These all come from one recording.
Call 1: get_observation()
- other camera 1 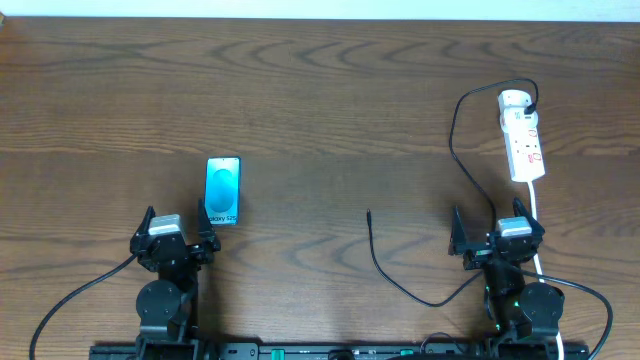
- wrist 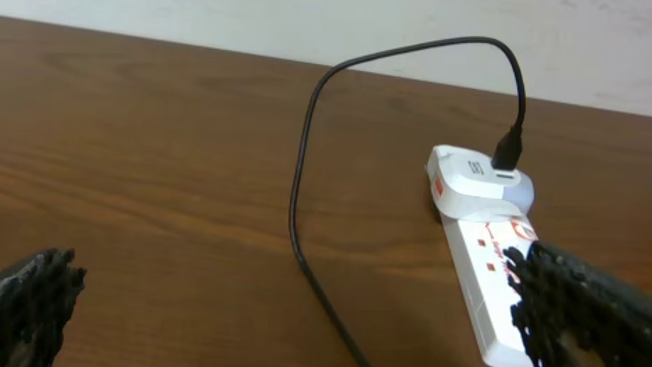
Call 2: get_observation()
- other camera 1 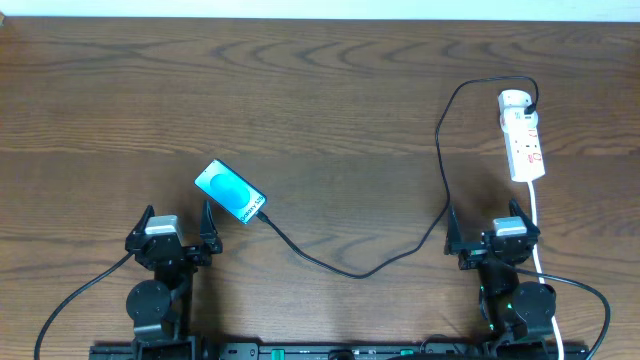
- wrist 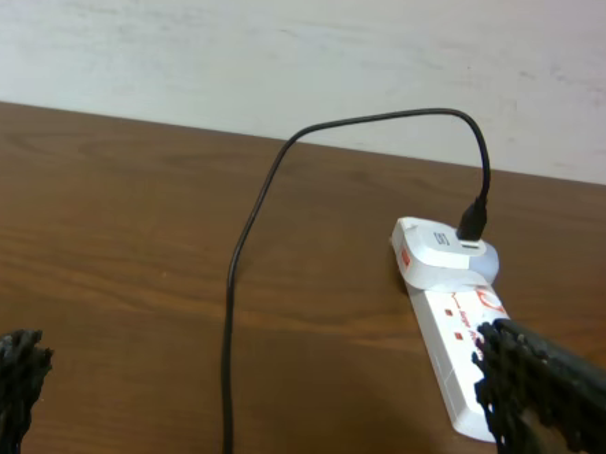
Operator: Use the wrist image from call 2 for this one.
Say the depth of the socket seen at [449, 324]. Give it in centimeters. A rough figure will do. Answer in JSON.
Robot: {"answer_cm": 31}
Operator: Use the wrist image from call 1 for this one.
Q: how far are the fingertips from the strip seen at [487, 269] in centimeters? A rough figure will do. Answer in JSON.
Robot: {"answer_cm": 25}
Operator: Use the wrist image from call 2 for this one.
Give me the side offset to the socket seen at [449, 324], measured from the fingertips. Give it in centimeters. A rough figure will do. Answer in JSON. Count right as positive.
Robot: {"right_cm": 14}
